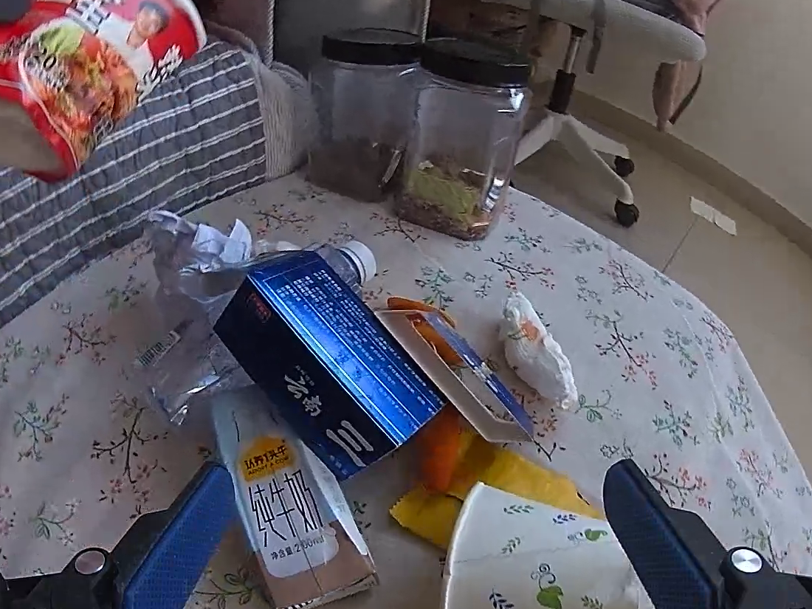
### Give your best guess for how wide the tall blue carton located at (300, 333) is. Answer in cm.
Close to 6.7 cm.

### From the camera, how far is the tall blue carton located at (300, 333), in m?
It's roughly 0.196 m from the lens.

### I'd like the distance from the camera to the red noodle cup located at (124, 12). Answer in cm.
Approximately 10.5 cm.

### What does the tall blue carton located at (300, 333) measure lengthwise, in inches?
Somewhere around 4.1 in.

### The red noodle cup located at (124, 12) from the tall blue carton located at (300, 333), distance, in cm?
The distance is about 15.6 cm.

